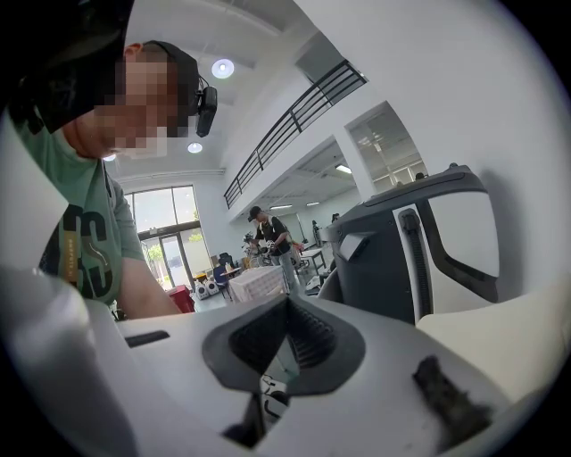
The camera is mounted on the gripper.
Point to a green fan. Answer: not in frame
depth of the person at (268, 236)
[feet] Just the number. Answer: 6.6
Between the spot at (176, 225) and the spot at (227, 206), which is nearer the lens? Answer: spot at (176, 225)
